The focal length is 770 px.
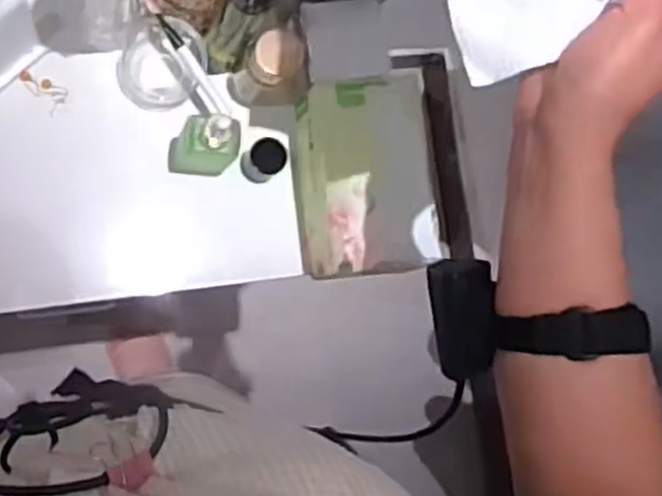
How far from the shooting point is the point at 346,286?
4.731 feet

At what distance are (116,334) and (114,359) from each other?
51 millimetres

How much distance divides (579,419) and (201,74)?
0.414 metres

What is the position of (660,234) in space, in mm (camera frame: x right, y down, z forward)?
(423, -16, 1132)

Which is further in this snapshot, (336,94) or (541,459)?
(336,94)

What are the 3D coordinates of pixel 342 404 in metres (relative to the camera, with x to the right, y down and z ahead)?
(0.016, 0.287, 1.440)

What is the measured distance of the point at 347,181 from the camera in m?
0.651

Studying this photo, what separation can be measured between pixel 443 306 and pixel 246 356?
102.6cm

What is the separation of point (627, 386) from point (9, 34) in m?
0.524

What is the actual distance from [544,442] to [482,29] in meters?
0.224

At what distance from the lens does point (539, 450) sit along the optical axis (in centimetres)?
44.2

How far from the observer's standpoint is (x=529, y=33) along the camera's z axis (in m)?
0.441

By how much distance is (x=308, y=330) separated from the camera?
145.8 cm

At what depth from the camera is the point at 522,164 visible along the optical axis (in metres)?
0.441

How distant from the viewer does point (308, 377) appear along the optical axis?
1458mm

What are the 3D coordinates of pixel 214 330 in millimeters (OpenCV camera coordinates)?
(-221, 156, 1444)

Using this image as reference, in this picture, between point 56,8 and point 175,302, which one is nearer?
point 56,8

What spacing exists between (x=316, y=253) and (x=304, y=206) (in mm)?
46

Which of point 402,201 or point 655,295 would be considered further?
point 655,295

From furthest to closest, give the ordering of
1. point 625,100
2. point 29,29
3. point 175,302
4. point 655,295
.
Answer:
1. point 175,302
2. point 655,295
3. point 29,29
4. point 625,100

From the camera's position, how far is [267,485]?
315 mm

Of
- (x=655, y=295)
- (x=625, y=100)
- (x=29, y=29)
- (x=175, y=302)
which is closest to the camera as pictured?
(x=625, y=100)

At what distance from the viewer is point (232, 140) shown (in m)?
0.629
